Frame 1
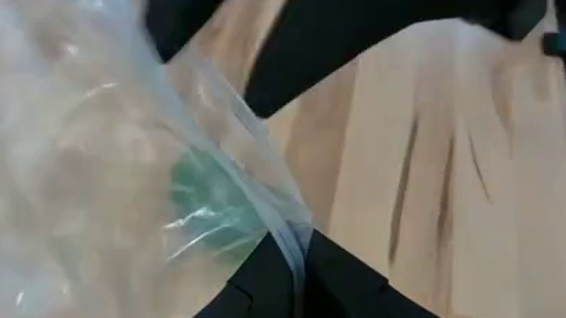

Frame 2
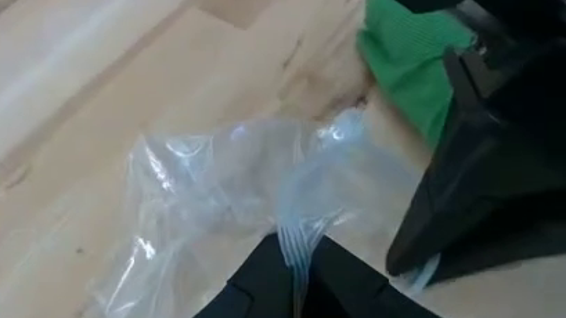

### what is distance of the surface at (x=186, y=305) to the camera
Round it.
19cm

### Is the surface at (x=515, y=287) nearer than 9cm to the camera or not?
No

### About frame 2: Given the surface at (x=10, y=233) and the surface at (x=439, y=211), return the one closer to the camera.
The surface at (x=439, y=211)

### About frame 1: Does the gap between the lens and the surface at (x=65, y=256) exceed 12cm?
Yes

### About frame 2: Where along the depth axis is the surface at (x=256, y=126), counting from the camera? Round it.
23cm

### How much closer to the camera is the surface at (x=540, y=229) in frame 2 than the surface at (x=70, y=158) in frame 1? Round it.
19cm

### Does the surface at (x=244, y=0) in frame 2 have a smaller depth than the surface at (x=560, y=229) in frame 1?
Yes

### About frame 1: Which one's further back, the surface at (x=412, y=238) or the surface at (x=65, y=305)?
The surface at (x=412, y=238)

